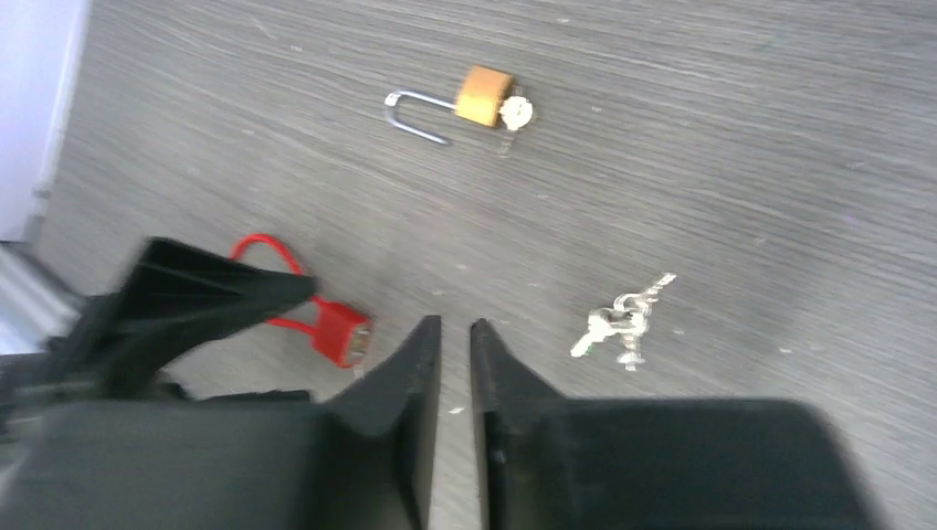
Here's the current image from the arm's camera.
(1) Would nudging the brass padlock near (490, 85) rightward in the camera's view give it more room from the red padlock near (339, 334)?
Options: yes | no
Solution: yes
(2) If I tell a helper to swap the brass padlock near (490, 85) with the red padlock near (339, 334), in which direction would they carry the brass padlock near (490, 85) across the image, left or right?
Options: left | right
Solution: left
(3) With image rows numbered from the top starting at zero, is the row number of the brass padlock near (490, 85) smaller than that of the red padlock near (339, 334)?
Options: yes | no
Solution: yes
